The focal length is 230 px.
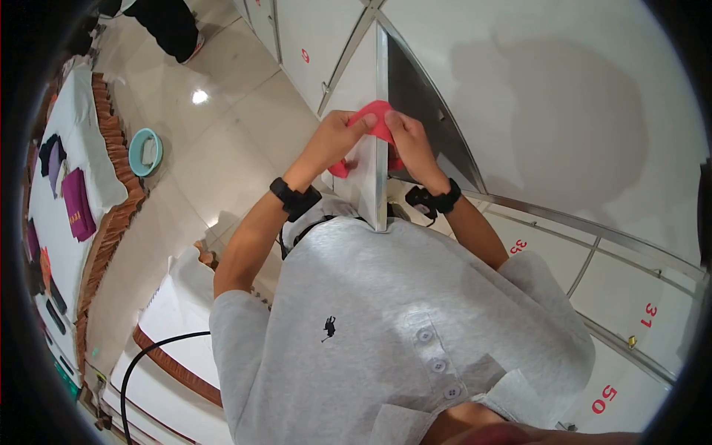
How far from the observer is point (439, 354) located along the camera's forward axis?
0.550ft

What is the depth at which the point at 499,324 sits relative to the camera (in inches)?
7.39

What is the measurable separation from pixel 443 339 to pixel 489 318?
0.06m

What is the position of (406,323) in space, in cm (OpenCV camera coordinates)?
(3.7, 10.4, 20.1)

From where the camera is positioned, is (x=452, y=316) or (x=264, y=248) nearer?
(x=452, y=316)

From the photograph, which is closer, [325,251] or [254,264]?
[254,264]

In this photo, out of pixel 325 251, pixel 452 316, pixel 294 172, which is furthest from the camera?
pixel 325 251

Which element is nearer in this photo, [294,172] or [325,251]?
[294,172]

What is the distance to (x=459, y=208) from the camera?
0.36 metres

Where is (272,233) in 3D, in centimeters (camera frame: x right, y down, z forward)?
(-14.3, 2.6, 31.9)

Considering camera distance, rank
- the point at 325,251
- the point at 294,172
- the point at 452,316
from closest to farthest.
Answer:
the point at 452,316
the point at 294,172
the point at 325,251

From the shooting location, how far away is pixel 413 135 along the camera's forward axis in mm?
323

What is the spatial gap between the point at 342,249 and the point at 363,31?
40.8cm

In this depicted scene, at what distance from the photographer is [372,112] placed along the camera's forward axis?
308 mm

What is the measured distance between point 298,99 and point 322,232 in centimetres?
117.4

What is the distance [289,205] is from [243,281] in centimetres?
14.6

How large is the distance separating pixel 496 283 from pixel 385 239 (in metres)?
0.18

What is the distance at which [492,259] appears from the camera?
36.6 centimetres

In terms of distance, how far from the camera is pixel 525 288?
25.3 centimetres

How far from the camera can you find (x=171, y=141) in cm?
101.0

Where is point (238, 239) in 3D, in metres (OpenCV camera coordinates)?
(-0.196, 0.036, 0.301)

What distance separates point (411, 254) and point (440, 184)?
0.408ft

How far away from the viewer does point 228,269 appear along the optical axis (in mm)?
296
